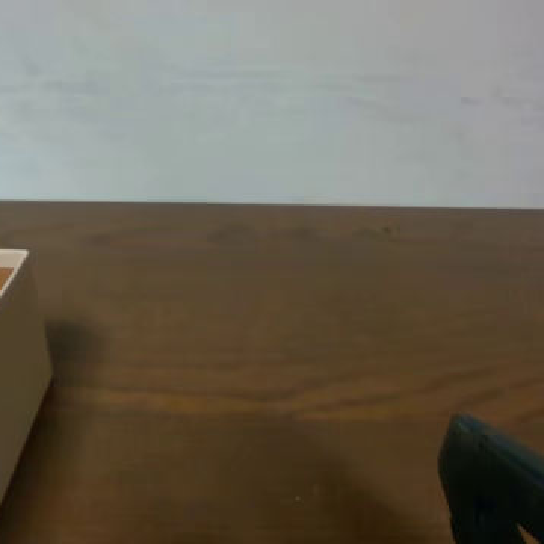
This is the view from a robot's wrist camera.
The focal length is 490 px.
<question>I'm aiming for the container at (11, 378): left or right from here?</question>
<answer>Left</answer>
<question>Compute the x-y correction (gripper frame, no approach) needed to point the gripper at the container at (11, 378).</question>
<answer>Left by 4.3 in; down by 3.9 in</answer>
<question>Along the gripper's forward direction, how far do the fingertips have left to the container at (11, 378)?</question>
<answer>6.0 in</answer>
